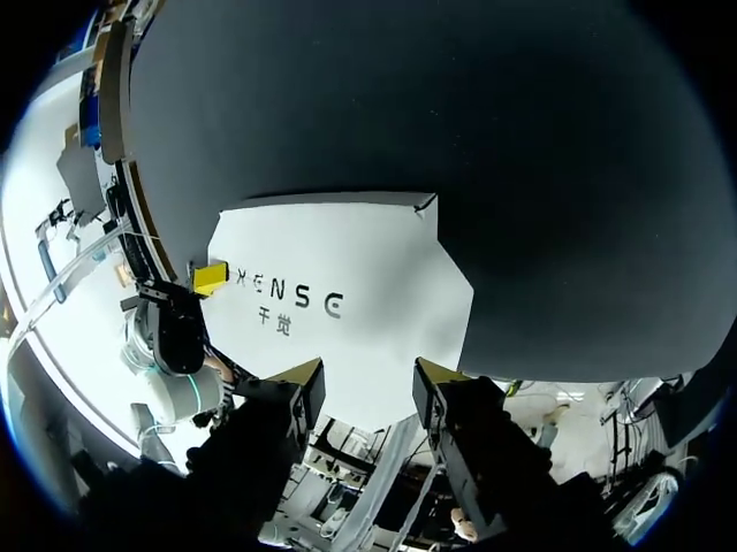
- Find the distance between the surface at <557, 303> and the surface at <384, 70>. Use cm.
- Just about 20.8cm.
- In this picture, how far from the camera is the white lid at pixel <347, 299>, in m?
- Roughly 0.139m.
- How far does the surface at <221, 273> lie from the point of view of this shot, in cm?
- Its depth is about 19.2cm.
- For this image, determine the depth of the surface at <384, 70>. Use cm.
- Estimated at 11.6cm.
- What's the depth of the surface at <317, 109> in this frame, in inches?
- Roughly 5.9in.
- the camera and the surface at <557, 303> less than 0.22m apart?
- Yes
